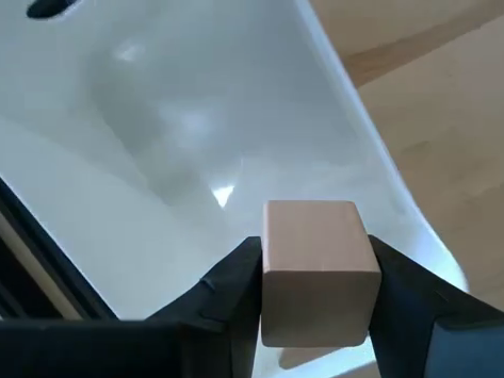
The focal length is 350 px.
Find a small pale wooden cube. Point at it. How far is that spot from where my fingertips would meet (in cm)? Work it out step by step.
Where the fingertips would meet: at (312, 255), depth: about 11.0 cm
Small pale wooden cube: at (322, 269), depth: about 8.2 cm
Ahead = object depth - fingertip depth = 8.2 - 11.0 = -2.8 cm
Right of the fingertips: about 0.0 cm
Down from the fingertips: about -0.1 cm
Straight-line distance = sqrt(ahead^2 + right^2 + down^2) = sqrt((-2.8)^2 + 0.0^2 + (-0.1)^2) = 2.8 cm
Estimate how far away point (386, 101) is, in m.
0.192
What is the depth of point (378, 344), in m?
0.086
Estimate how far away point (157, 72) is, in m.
0.196
